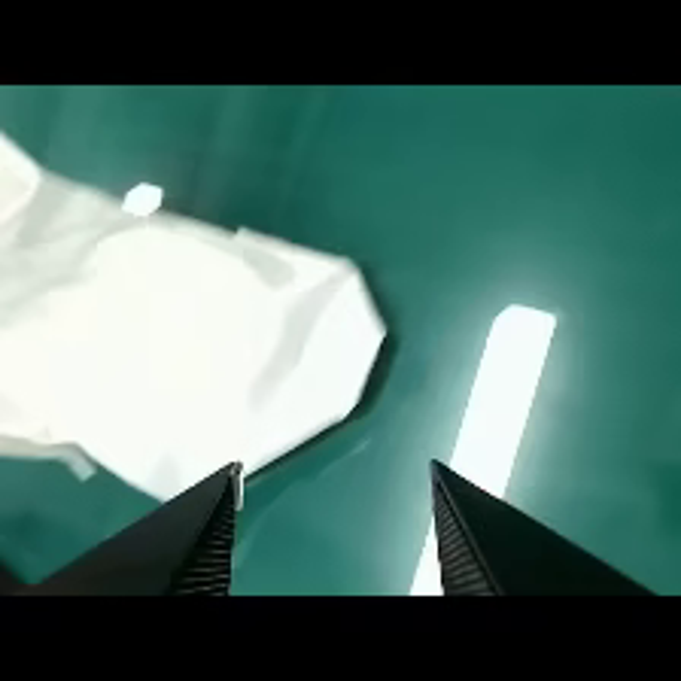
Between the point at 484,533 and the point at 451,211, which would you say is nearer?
the point at 484,533

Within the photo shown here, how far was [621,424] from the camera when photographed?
1.152 ft

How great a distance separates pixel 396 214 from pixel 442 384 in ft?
0.369

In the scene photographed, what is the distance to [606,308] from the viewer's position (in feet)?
1.190

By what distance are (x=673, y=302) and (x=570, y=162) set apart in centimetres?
9.6

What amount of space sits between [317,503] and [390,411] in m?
0.076

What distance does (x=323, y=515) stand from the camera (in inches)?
17.30

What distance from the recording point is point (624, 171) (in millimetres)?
364

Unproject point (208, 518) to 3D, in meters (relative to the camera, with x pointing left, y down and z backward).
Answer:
(0.017, 0.027, -0.135)

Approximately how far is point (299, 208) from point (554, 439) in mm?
224

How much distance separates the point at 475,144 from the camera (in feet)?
1.361

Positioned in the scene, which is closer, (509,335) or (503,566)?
(503,566)

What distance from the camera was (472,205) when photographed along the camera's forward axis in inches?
16.23

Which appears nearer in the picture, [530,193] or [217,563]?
[217,563]

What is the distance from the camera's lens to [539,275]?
385 mm

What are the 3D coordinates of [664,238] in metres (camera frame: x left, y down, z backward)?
(-0.185, -0.070, -0.351)

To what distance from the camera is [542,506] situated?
0.367 meters

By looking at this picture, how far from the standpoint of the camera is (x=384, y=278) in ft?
1.424

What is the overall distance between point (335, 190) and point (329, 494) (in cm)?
19.8

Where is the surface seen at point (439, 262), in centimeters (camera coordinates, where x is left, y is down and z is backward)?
(-8.6, -6.9, -41.8)

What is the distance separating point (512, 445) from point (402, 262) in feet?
0.425
